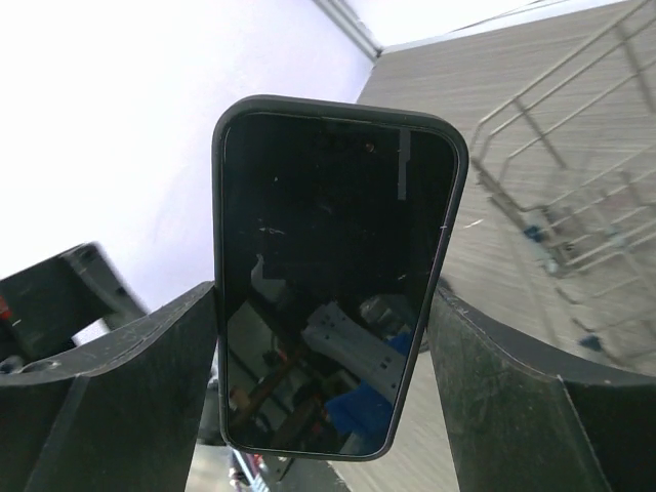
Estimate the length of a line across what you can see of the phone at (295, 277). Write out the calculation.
Real size ~ 7.2 cm
Opposite edges: (215, 269), (432, 292)
Size in pixels = sqrt((432 - 215)**2 + (292 - 269)**2) = 218 px
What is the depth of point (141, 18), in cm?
69.2
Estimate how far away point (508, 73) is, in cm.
58.7
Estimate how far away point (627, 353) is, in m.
0.351
